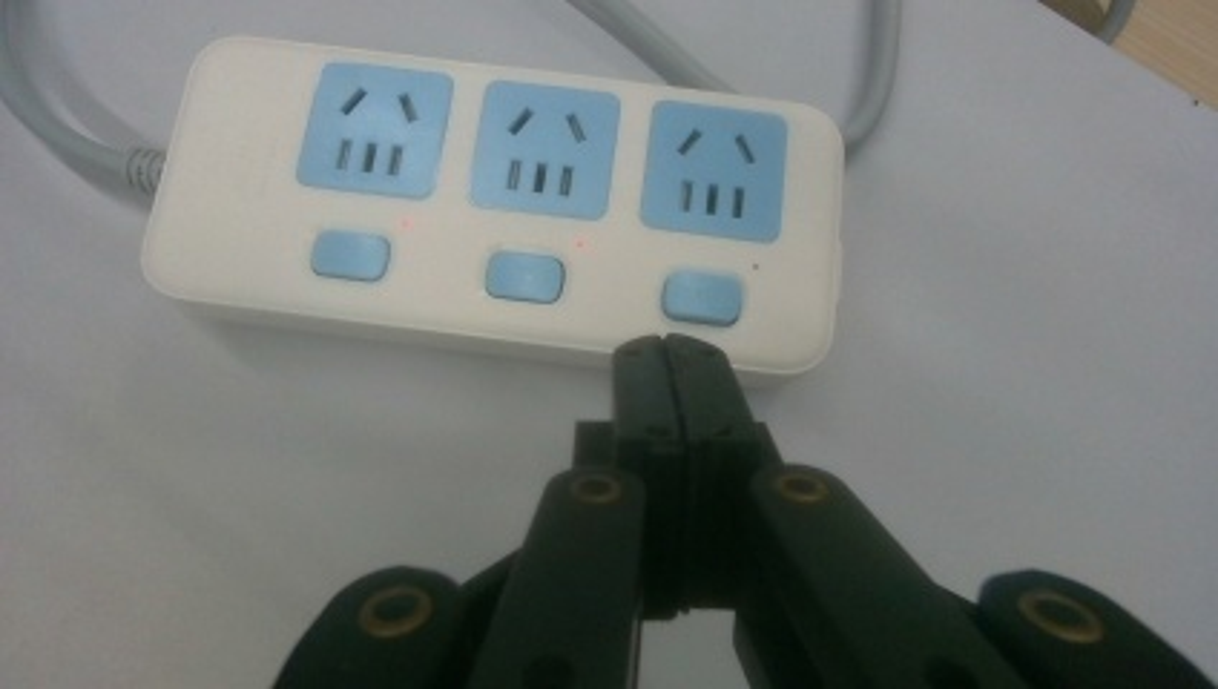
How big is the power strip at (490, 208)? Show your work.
Physical span ≈ 16.6 cm
Edges: (168, 169), (838, 251)
Apparent span = √((838 − 168)² + (251 − 169)²) = 675 px
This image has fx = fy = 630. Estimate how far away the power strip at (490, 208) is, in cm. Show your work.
Depth = focal length × physical span ÷ apparent span = 630 × 16.6 ÷ 675 = 15.5 cm
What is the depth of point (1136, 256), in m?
0.188
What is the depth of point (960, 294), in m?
0.184
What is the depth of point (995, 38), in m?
0.198
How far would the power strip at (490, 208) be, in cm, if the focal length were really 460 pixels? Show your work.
Depth = focal length × physical span ÷ apparent span = 460 × 16.6 ÷ 675 = 11.3 cm
